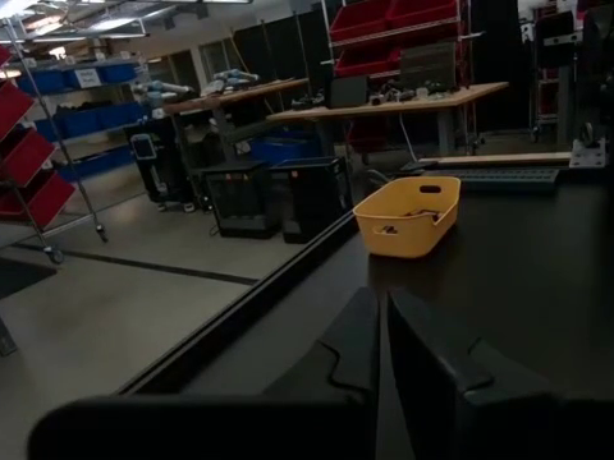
If you stretched a string from point (447, 258) straight to point (44, 362), how long would it be? Answer: roughly 2.31 m
Where along the depth axis is point (447, 258), counting from the camera? Answer: roughly 0.48 m
I want to know how far point (44, 362) is from the camera. Answer: roughly 2.16 m
Could you estimate how far point (39, 317) is from the camera? Answer: roughly 2.64 m
